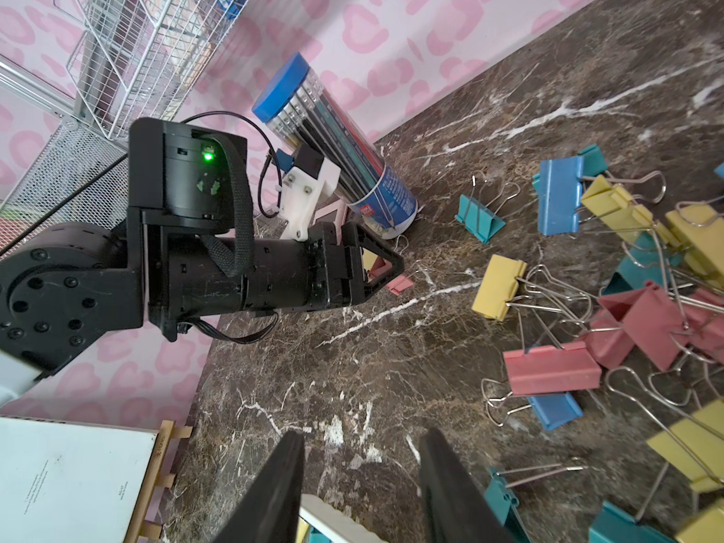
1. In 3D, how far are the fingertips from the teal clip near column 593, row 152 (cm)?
27.9 cm
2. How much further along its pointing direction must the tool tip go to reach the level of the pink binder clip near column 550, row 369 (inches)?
3.6 in
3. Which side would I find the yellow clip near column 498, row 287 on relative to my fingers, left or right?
Right
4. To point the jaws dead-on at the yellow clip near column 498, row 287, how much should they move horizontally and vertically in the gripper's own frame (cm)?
Right: 12.0 cm, then down: 4.1 cm
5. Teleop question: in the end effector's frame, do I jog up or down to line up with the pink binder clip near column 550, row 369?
Down
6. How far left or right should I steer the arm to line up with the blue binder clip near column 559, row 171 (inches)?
Right: 5.7 in
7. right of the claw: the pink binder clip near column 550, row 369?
Yes
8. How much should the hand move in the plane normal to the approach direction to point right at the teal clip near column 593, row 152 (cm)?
Right: 18.7 cm, then up: 5.8 cm
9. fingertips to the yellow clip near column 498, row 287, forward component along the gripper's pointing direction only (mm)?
168 mm
